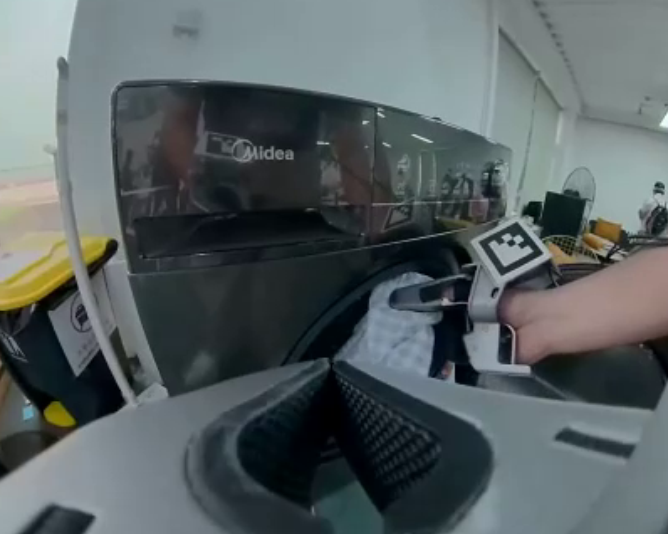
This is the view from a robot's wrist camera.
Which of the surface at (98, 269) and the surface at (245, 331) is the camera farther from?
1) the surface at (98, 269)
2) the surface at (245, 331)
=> 1
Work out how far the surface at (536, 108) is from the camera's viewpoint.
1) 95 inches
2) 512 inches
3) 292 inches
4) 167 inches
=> 1
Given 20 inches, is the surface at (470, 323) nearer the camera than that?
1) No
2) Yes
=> 2
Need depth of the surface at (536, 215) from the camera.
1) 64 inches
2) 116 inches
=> 2
